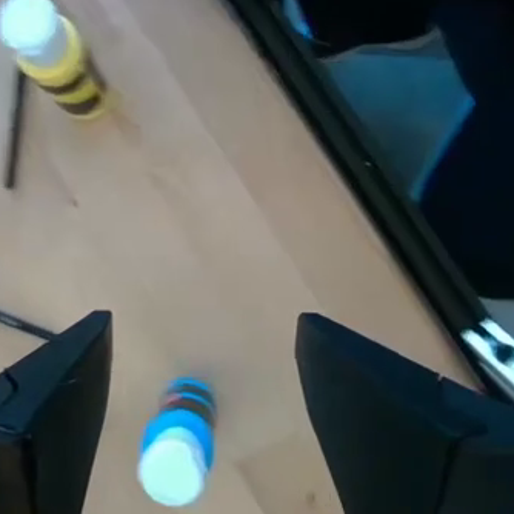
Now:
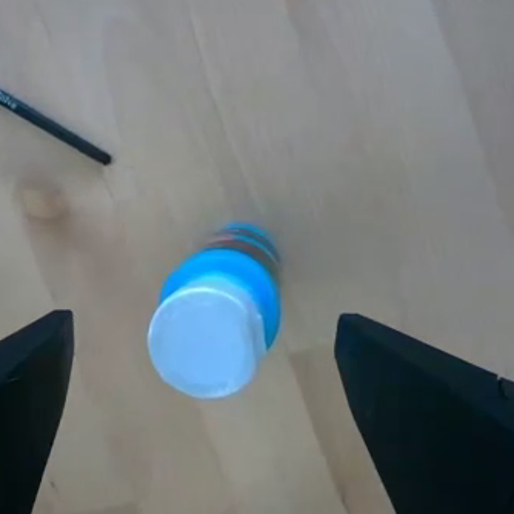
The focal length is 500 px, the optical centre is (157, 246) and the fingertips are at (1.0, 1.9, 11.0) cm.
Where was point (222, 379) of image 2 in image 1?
[184, 492]
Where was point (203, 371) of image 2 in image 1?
[173, 490]
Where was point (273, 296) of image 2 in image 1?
[208, 436]
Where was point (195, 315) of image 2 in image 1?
[165, 458]
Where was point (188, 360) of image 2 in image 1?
[165, 485]
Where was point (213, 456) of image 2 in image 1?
out of view
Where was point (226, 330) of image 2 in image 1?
[182, 464]
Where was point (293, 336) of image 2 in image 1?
[234, 450]
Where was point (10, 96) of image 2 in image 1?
[11, 317]
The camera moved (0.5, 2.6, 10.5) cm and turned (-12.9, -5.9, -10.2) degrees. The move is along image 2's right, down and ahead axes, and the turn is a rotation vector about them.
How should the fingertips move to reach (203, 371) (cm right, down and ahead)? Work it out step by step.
Match in image 1: (173, 490)
Lens distortion: small, but the shift is too small to rely on once the turn is undone
Depth ≈ 11.6 cm
Right of the camera = (x - centre x) × depth / focal length = (203 - 157) × 11.6 / 500 = 1.1 cm
Down from the camera = (y - centre y) × depth / focal length = (371 - 246) × 11.6 / 500 = 2.9 cm
From the fingertips = (right, down, depth) - fingertips = (1.1, 2.9, 11.6) - (1.0, 1.9, 11.0) = (0.1, 1.0, 0.6) cm
Would closing now pinch that exact spot? maybe
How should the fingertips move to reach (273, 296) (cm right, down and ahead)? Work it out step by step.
Match in image 1: (208, 436)
Lens distortion: small
With the camera's turn undone = (208, 436) rotated by (12.9, 5.9, 10.2) degrees = (233, 327)
Parallax in x = 233 - 273 = -40 px
Pixels from centre = 233 - 157 = 76 px
Depth = (focal length × move right - pixels from centre × move ahead) / parallax = (500 × 0.5 - 76 × 10.5) / (-40) = (250 - 798) / (-40) = -548 / (-40) = 13.7 cm
Right of the camera = (x - centre x) × depth / focal length = (273 - 157) × 13.7 / 500 = 3.2 cm
Down from the camera = (y - centre y) × depth / focal length = (296 - 246) × 13.7 / 500 = 1.4 cm
From the fingertips = (right, down, depth) - fingertips = (3.2, 1.4, 13.7) - (1.0, 1.9, 11.0) = (2.2, -0.5, 2.7) cm
Would closing now pinch that exact spot? no
